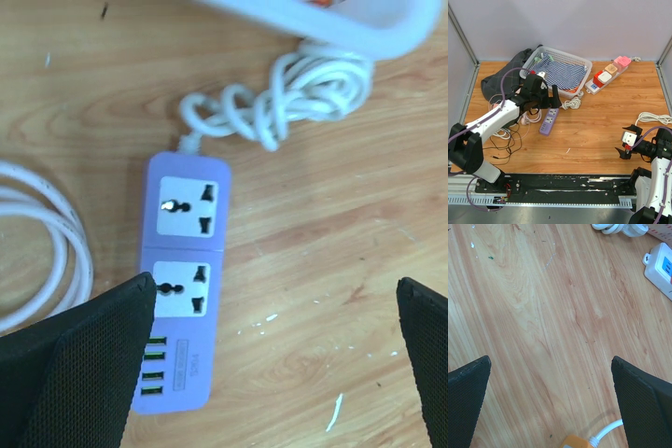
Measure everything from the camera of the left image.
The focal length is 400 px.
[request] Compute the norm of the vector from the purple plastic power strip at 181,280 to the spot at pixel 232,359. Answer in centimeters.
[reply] 8.7
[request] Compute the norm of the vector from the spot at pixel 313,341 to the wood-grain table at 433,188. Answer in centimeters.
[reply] 16.7
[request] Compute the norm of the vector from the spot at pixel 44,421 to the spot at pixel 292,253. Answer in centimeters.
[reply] 23.4
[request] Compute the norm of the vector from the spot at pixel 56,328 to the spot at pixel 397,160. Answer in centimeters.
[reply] 29.5
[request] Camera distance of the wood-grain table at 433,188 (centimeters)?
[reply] 32.9
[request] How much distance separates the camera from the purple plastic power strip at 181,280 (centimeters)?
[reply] 24.7
